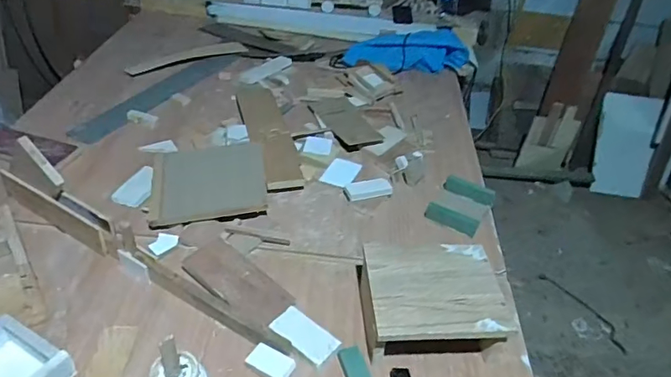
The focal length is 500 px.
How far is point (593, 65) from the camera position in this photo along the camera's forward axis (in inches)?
90.73

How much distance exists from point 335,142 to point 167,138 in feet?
1.42

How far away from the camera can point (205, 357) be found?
31.93 inches

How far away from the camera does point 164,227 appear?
1.02 meters

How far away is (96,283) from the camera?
2.992 ft

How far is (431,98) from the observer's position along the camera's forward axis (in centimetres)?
152.2

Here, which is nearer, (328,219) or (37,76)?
(328,219)

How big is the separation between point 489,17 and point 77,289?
2102 millimetres

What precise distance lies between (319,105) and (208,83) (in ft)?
1.17

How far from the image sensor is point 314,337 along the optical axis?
2.758ft

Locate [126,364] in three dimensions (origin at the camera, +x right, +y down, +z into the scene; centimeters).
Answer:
(-33.2, 27.9, 79.3)

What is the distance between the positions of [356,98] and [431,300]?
0.80m

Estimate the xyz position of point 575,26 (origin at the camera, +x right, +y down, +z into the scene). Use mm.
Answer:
(1092, -738, 2268)

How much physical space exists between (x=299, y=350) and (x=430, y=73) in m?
1.11

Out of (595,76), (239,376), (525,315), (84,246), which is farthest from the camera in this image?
(595,76)

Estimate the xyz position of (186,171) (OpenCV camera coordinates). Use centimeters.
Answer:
(-31.1, -3.6, 104.2)

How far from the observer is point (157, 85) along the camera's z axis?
1.44 m

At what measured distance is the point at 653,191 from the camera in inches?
88.94

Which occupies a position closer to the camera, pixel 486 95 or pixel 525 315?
pixel 525 315

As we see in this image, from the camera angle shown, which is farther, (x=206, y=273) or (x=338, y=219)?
(x=338, y=219)

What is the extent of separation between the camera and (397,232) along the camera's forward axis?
3.522ft

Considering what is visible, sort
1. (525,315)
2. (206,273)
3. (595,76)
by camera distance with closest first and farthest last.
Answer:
(206,273), (525,315), (595,76)

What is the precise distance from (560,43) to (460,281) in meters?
1.91
